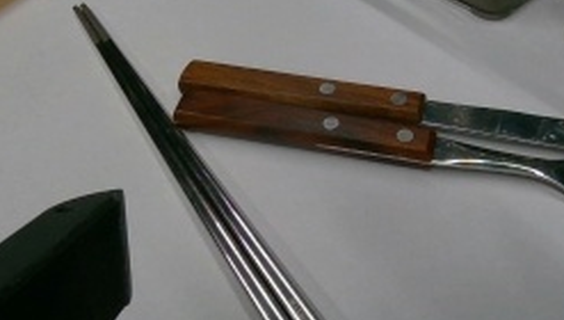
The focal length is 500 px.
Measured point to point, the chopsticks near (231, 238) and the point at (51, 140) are 92 millimetres apart.
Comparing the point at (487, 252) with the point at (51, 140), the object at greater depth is the point at (51, 140).
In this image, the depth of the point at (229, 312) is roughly 146 millimetres.
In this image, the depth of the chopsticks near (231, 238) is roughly 162 millimetres.
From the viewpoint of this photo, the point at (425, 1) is 233 millimetres away.
